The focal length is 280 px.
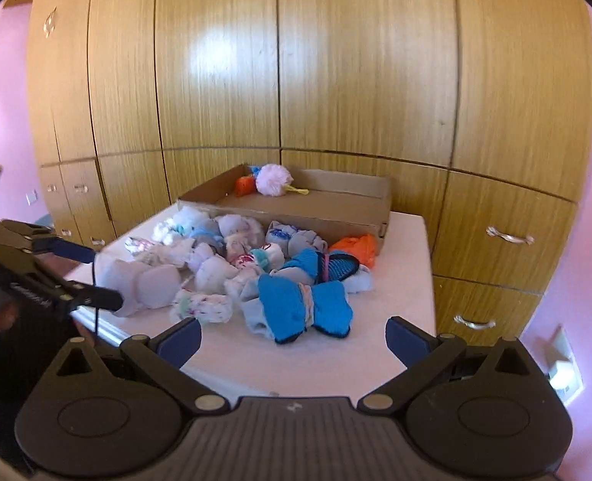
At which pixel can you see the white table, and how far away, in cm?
(403, 284), 30.1 cm

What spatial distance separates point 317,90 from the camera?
0.483 m

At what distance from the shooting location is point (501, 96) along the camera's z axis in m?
0.361

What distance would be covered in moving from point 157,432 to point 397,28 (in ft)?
1.869

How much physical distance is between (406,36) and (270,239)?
0.426 meters

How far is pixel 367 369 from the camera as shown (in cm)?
20.6

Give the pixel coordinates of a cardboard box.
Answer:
(334, 213)

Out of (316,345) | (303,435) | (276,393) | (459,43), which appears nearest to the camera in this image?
(303,435)

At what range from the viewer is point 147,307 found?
0.261 metres

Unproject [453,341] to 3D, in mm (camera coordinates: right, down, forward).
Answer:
(53, 33, 80)

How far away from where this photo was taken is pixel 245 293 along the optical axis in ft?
0.797

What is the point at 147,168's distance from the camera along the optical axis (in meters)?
0.705

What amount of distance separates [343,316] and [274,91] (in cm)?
46.0

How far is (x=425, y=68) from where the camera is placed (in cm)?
39.5

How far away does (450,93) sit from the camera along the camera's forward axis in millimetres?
399

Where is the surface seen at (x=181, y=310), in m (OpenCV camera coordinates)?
(-0.103, 0.062, 0.235)

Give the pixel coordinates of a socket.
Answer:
(565,370)

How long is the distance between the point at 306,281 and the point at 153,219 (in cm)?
35.4

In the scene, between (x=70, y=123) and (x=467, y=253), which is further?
(x=70, y=123)

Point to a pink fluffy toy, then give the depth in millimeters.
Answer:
[273,180], 516 millimeters

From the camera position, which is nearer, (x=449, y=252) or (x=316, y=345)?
(x=316, y=345)
